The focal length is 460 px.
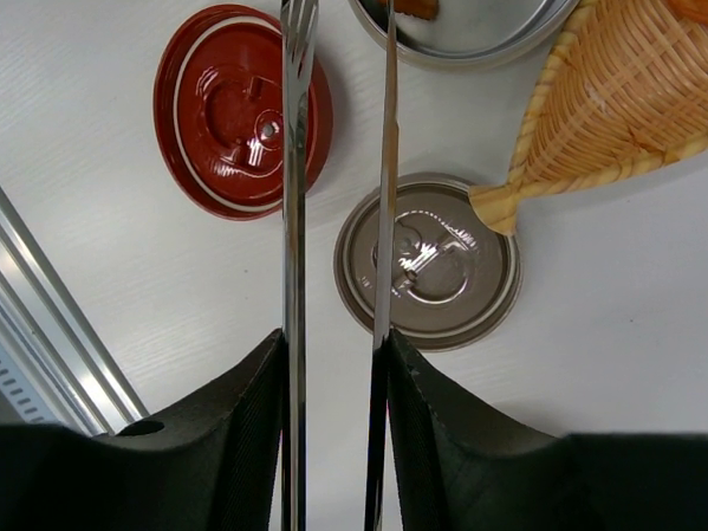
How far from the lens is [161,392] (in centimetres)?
39.3

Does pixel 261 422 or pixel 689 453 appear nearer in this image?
pixel 689 453

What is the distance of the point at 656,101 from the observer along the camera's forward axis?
23.9cm

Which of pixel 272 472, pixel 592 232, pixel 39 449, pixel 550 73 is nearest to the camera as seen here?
pixel 39 449

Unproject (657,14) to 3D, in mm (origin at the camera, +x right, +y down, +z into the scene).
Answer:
(149, -123, 230)

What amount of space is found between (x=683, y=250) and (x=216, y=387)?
11.26 inches

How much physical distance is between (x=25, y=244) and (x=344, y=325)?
0.867 feet

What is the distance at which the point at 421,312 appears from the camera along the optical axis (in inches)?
12.20

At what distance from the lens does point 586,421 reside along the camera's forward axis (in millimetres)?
325

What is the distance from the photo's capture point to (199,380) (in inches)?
14.95

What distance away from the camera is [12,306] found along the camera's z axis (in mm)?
388

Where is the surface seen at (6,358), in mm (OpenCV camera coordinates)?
(-318, 85, 412)

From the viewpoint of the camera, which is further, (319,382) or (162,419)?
(319,382)

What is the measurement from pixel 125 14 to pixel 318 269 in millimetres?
200

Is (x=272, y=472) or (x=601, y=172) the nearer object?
(x=272, y=472)

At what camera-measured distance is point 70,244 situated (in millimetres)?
355

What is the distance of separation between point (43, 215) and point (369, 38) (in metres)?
0.278

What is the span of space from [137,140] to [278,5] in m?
0.131

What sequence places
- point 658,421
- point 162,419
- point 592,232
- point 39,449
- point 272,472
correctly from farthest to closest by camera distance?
1. point 658,421
2. point 592,232
3. point 272,472
4. point 162,419
5. point 39,449

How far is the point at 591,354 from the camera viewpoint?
306 mm

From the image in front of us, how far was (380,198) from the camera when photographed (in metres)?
0.287

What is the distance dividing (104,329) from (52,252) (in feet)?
0.241

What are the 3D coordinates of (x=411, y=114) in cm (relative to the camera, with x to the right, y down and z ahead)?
(3.4, -8.9, 27.3)
